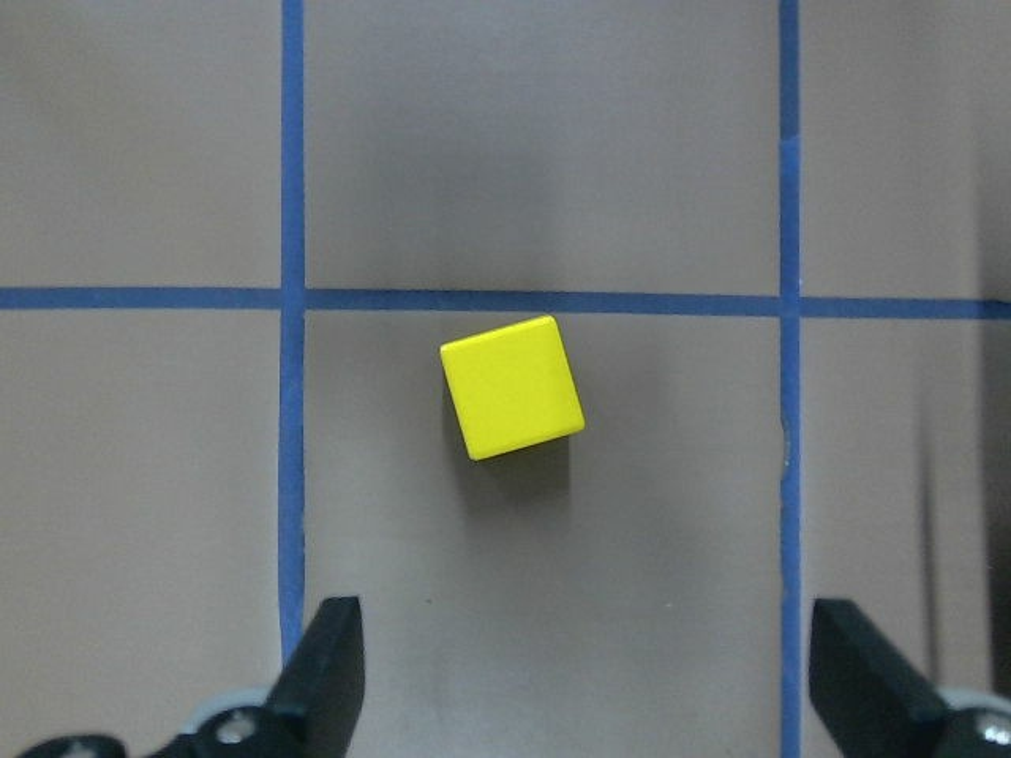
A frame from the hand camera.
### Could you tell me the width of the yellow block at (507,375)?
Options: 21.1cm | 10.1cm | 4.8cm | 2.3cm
4.8cm

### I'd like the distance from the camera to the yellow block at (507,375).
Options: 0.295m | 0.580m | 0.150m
0.295m

